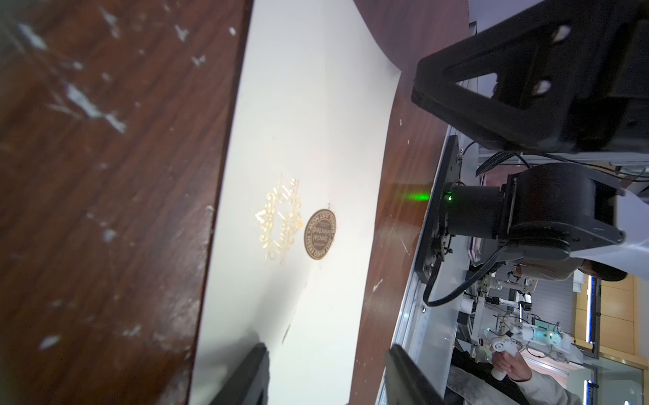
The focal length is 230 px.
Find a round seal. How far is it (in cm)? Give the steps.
Location: (319, 234)
Edges: (313, 258), (325, 209)
Span in pixels = √((325 - 313)² + (258 - 209)²) = 50 px
True span ≈ 2.5 cm
Depth = focal length · true span / span in pixels = 230 · 2.5 / 50 = 11.5 cm
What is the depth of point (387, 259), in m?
0.195
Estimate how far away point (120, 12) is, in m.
0.054
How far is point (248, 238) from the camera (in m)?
0.086
